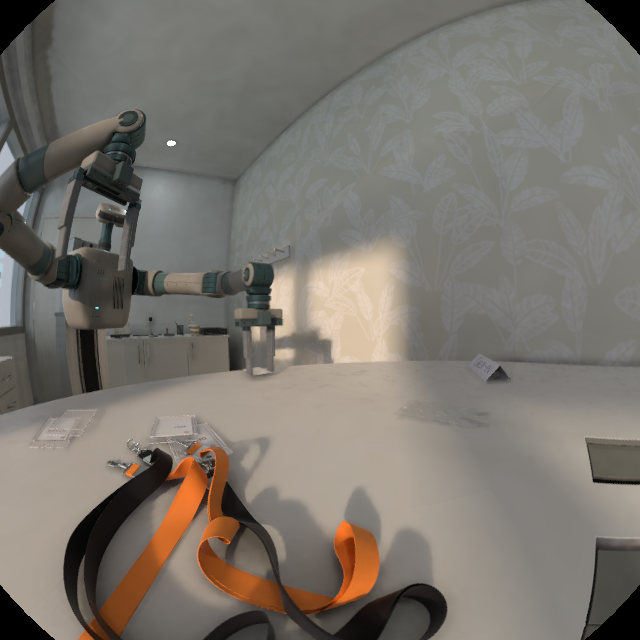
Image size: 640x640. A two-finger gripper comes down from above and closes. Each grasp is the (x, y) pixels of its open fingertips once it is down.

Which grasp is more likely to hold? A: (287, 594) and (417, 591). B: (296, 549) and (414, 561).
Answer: B

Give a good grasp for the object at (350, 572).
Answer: [[316, 568], [394, 565]]

